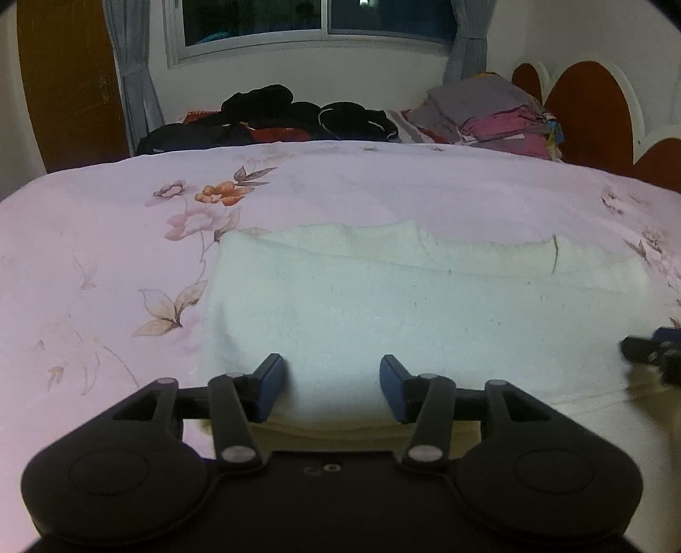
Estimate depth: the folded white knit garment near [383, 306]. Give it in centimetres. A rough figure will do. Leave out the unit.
20
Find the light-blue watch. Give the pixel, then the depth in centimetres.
light-blue watch not visible
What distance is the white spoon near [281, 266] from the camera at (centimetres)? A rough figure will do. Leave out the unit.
no white spoon visible
